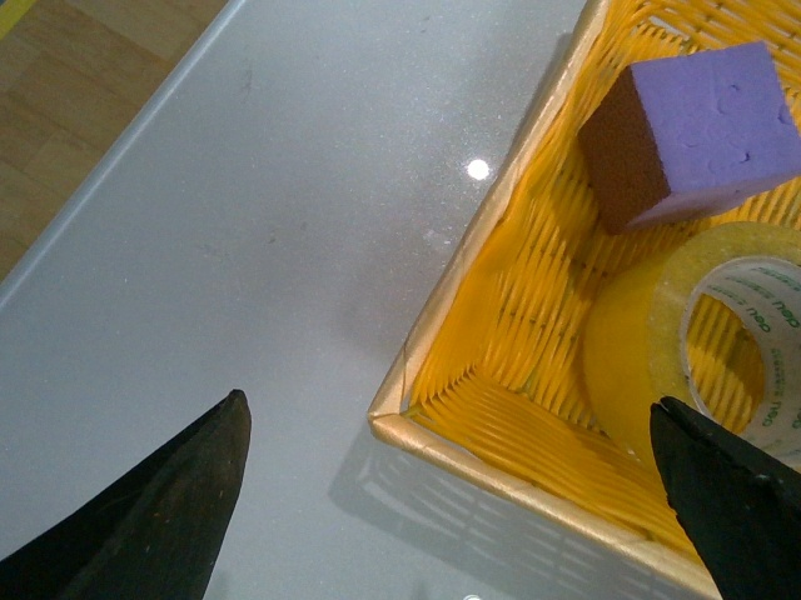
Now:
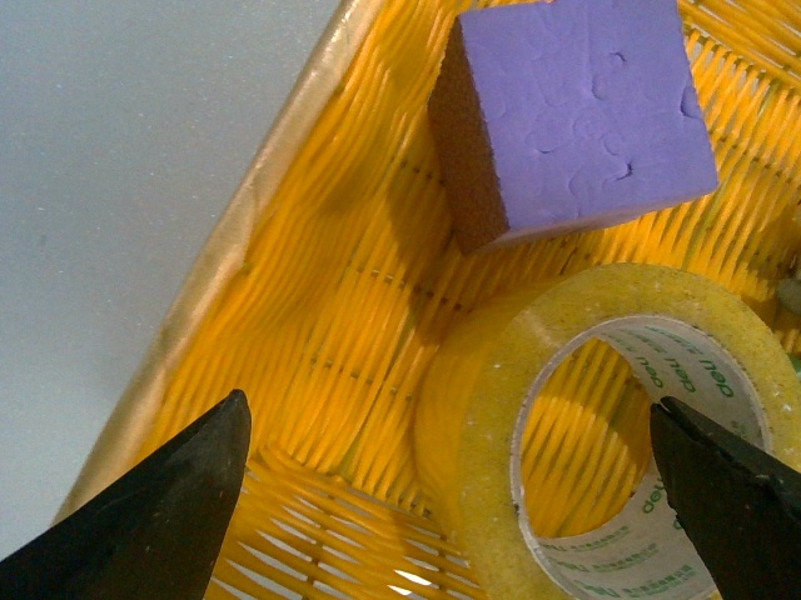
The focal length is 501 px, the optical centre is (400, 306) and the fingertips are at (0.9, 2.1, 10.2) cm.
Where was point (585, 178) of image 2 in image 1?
[718, 161]
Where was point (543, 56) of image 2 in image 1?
[685, 88]
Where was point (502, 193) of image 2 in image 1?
[665, 170]
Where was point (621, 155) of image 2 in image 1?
[741, 148]
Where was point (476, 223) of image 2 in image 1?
[630, 201]
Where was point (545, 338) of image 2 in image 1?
[695, 266]
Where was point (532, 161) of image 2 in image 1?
[683, 151]
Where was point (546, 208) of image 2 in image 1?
[694, 180]
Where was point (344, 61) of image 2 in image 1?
[566, 93]
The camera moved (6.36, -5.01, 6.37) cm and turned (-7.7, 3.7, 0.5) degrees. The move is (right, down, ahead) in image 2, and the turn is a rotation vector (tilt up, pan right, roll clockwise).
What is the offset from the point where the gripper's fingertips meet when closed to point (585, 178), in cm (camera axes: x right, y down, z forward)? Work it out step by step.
In image 1: (718, 161)
Lens distortion: small
Without the rotation = (718, 161) rotated by (7.7, -3.7, -0.5) degrees = (687, 89)
Disparity in x = 687 - 585 = 102 px
Pixels from centre = 687 - 400 = 287 px
Depth = (focal length · move right - pixels from centre · move ahead) / disparity = (501 · 6.36 - 287 · 6.37) / 102 = (3186.36 - 1828.19) / 102 = 1358.17 / 102 = 13.3 cm
Right of the camera = (x - centre x) · depth / focal length = (585 - 400) · 13.3 / 501 = 4.9 cm
Down from the camera = (y - centre y) · depth / focal length = (178 - 306) · 13.3 / 501 = -3.4 cm
Offset = (right, down, depth) - fingertips = (4.9, -3.4, 13.3) - (0.9, 2.1, 10.2) = (4.0, -5.5, 3.1) cm
Between the fingers? no
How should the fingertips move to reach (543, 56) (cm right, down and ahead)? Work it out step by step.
In image 1: (685, 88)
Lens distortion: small
Without the rotation = (685, 88) rotated by (7.7, -3.7, -0.5) degrees = (660, 9)
Disparity in x = 660 - 543 = 117 px
Pixels from centre = 660 - 400 = 260 px
Depth = (focal length · move right - pixels from centre · move ahead) / disparity = (501 · 6.36 - 260 · 6.37) / 117 = (3186.36 - 1656.2) / 117 = 1530.16 / 117 = 13.1 cm
Right of the camera = (x - centre x) · depth / focal length = (543 - 400) · 13.1 / 501 = 3.7 cm
Down from the camera = (y - centre y) · depth / focal length = (56 - 306) · 13.1 / 501 = -6.5 cm
Offset = (right, down, depth) - fingertips = (3.7, -6.5, 13.1) - (0.9, 2.1, 10.2) = (2.8, -8.6, 2.9) cm
Between the fingers? no
